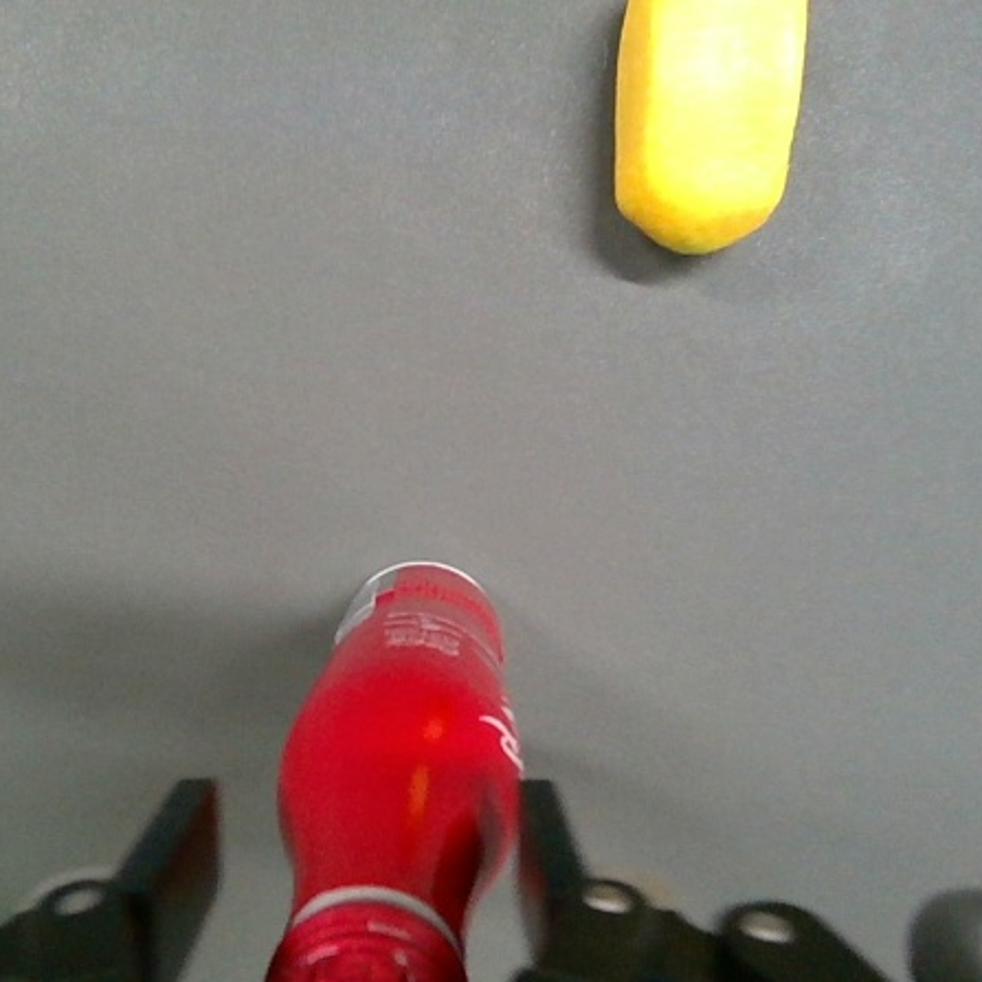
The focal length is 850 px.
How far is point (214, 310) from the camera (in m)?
0.269
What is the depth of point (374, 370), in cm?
27.0
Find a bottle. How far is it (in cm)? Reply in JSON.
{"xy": [398, 750], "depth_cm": 15.3}
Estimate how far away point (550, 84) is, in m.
0.254
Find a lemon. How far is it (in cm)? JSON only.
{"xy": [706, 113], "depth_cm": 21.5}
